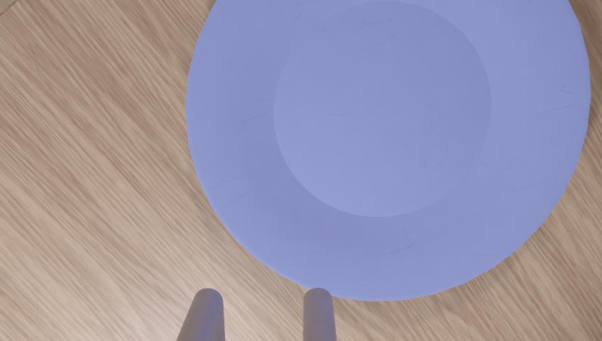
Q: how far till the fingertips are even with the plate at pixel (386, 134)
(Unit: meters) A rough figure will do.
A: 0.20 meters.
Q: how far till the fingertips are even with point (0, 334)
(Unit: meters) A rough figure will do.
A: 0.20 meters.
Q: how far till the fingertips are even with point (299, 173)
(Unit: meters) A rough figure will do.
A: 0.20 meters.
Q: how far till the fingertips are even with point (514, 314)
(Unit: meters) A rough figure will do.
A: 0.21 meters.
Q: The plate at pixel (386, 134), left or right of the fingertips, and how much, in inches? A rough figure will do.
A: 2 inches right.
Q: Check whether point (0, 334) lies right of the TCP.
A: Nope.
